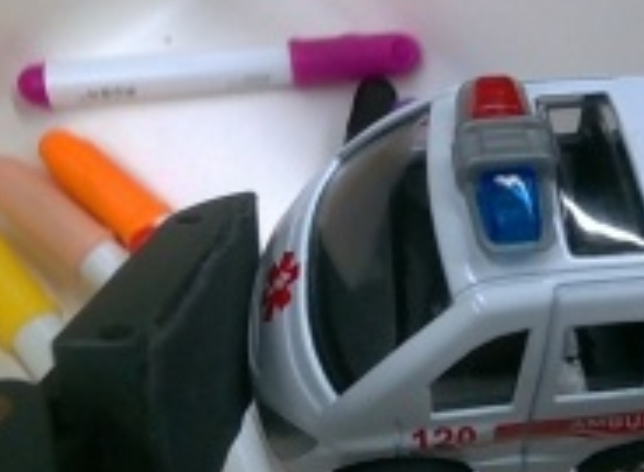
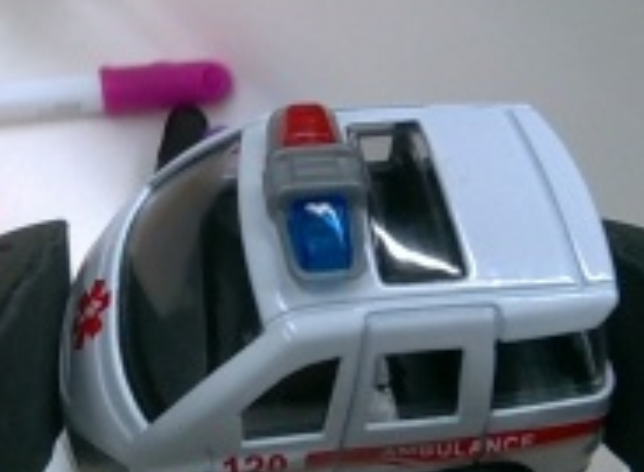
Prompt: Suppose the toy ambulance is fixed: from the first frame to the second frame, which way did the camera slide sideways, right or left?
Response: Right.

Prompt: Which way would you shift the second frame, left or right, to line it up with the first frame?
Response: Right.

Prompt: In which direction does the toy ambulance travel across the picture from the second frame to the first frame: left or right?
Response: Right.

